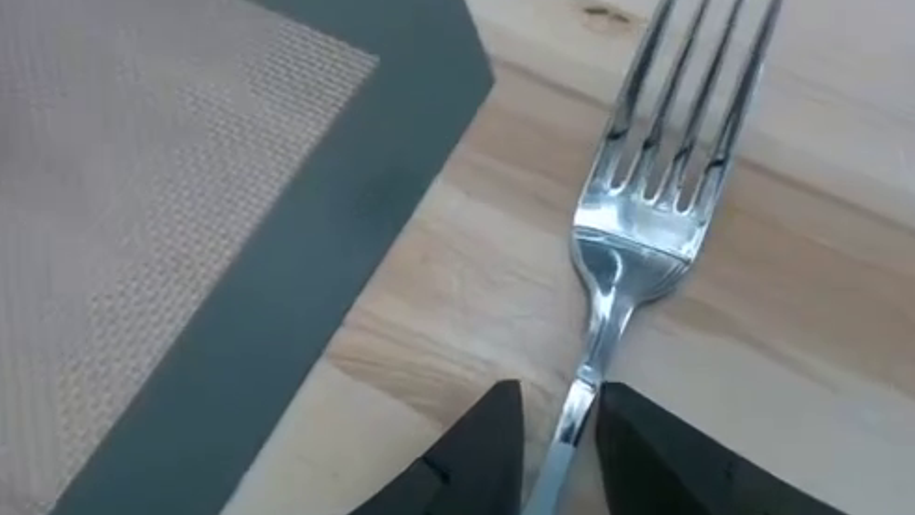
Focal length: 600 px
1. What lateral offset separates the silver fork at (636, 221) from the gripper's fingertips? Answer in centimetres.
right 1.1
